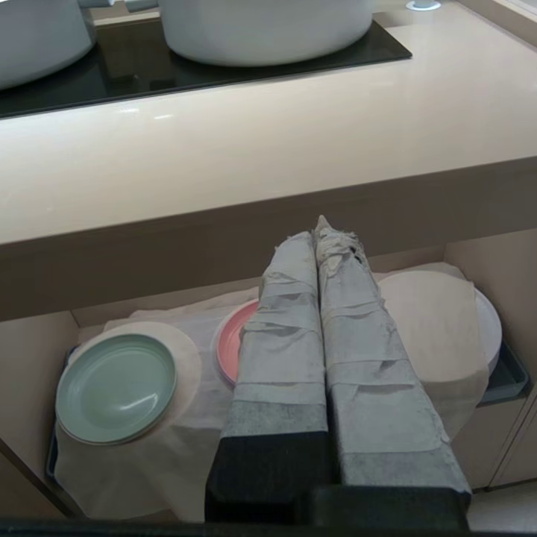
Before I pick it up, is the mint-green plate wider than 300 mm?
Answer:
Nope.
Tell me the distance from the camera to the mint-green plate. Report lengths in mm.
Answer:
766 mm.
